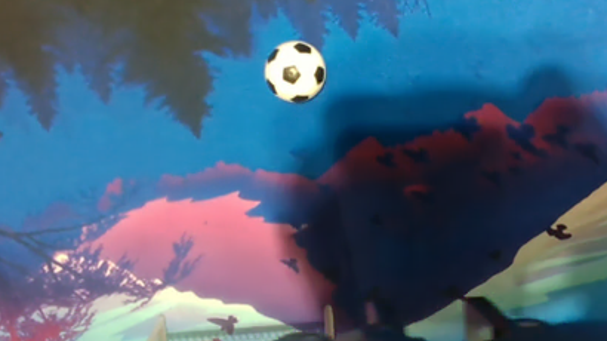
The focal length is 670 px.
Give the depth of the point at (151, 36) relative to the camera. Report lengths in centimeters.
40.1
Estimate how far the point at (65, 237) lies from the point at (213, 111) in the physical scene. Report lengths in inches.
5.0
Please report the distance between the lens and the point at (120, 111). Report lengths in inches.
16.2
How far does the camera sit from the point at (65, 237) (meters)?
0.432
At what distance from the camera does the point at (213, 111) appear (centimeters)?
41.2
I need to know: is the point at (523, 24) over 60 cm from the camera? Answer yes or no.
No
